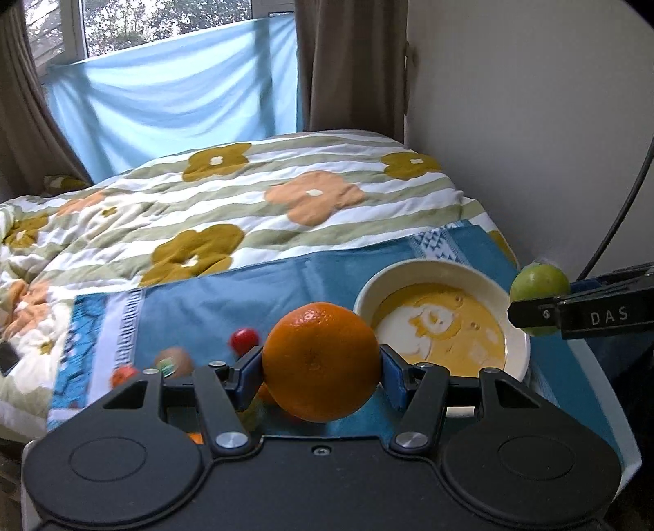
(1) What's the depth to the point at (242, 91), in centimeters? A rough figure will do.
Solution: Somewhere near 127 cm.
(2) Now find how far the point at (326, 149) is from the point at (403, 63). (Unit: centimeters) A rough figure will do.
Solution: About 64 cm, straight-line.
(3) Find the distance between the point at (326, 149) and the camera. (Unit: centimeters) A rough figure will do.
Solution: Depth: 109 cm.
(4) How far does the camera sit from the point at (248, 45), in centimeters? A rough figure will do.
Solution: It's about 110 cm away.
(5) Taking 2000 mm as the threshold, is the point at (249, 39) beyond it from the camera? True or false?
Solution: false
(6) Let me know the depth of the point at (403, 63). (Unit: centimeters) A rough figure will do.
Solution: About 112 cm from the camera.
